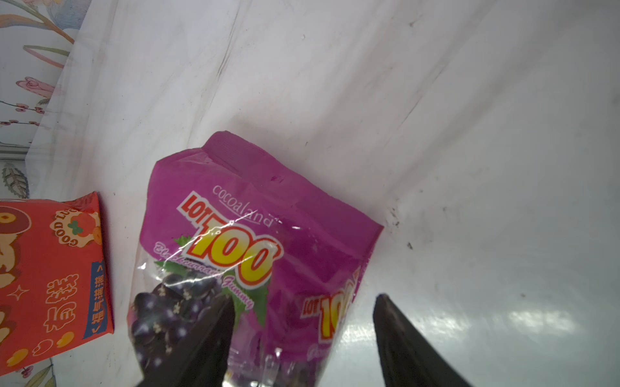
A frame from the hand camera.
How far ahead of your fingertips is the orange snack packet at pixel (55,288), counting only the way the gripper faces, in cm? 12.1
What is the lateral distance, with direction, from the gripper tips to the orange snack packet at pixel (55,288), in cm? left: 30.7
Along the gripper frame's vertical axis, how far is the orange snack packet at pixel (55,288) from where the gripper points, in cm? down: 13.7
